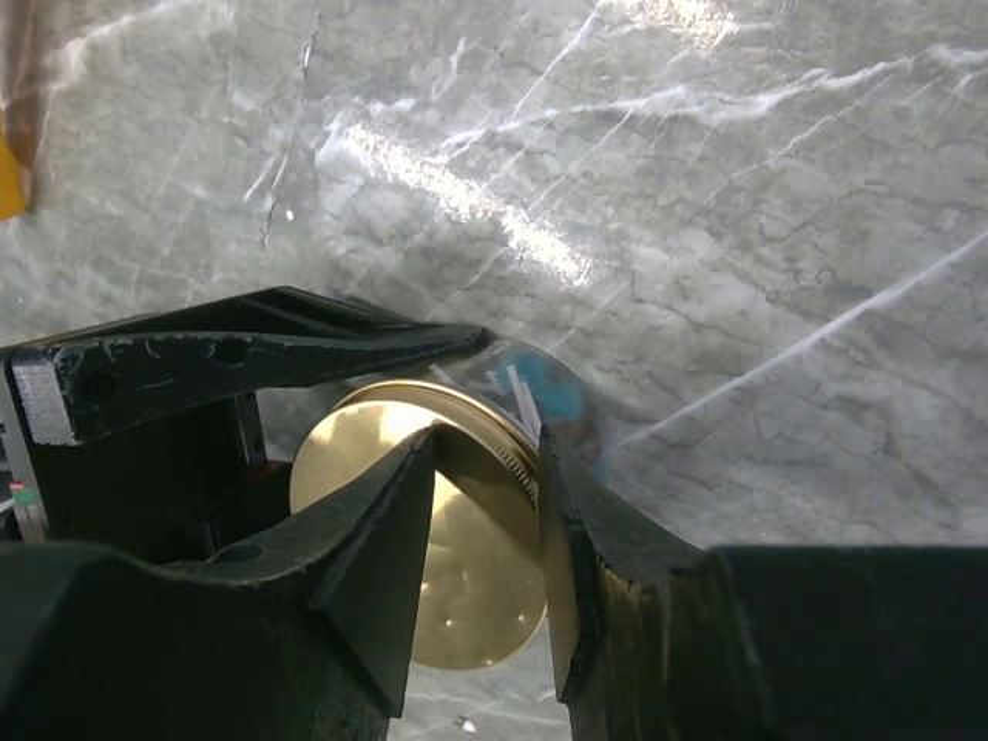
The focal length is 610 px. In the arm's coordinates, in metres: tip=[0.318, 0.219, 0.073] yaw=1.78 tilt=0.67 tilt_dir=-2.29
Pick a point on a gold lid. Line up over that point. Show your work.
Gold lid: at (482, 605)
Spot straight below the gripper: (483, 442)
Gap right in the picture ≈ 0.002 m
Gap up in the picture ≈ -0.044 m
Picture right, in the arm's axes = (cos(yaw), sin(yaw)) = (cos(1.78), sin(1.78)) = (-0.208, 0.978)
Picture up, in the arm's axes = (-sin(yaw), cos(yaw)) = (-0.978, -0.208)
Move = gap right * picture right + gap up * picture up = 0.002 * (-0.208, 0.978) + (-0.044) * (-0.978, -0.208) = (0.043, 0.011) m
New position = tip + move = (0.318, 0.219) + (0.043, 0.011) = (0.361, 0.230) m
Distance to move = sqrt(0.043^2 + 0.011^2) = 0.044 m
Already lined up (within 0.02 m)? 0.044 >= 0.02, so no
